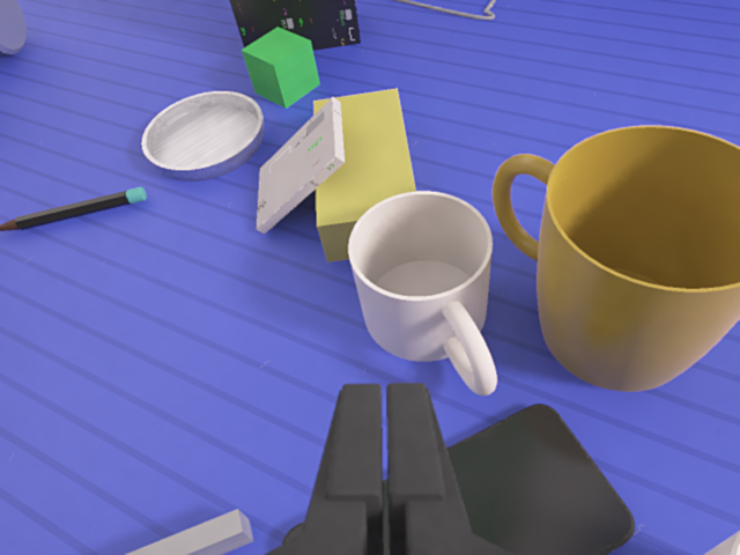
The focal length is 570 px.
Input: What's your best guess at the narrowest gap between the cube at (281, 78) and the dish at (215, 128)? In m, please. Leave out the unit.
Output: 0.018
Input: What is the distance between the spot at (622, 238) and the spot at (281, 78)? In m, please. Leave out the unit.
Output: 0.277
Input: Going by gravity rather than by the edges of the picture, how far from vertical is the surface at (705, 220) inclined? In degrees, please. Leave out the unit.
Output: 4
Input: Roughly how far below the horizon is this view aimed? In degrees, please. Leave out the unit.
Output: 52
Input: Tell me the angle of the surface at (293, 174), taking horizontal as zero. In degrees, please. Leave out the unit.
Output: 39
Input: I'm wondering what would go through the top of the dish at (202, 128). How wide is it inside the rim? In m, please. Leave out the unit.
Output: 0.087
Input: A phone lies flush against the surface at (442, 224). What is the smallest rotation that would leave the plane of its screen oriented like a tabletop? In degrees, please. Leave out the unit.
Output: 90
